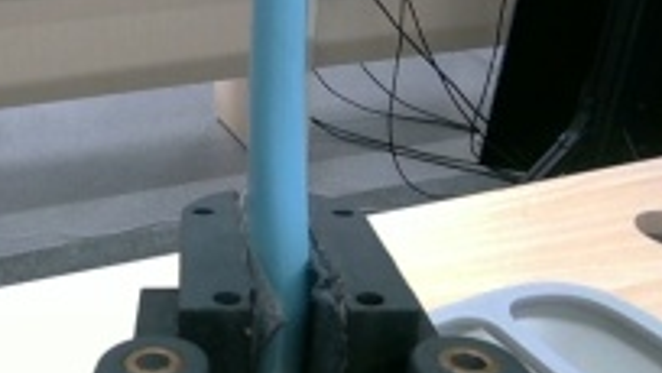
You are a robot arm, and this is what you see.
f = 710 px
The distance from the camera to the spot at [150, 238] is 1.62 m.
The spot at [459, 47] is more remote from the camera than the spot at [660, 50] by 0.39 m.
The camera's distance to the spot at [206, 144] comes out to 2.10 m.
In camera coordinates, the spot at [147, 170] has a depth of 1.92 m.
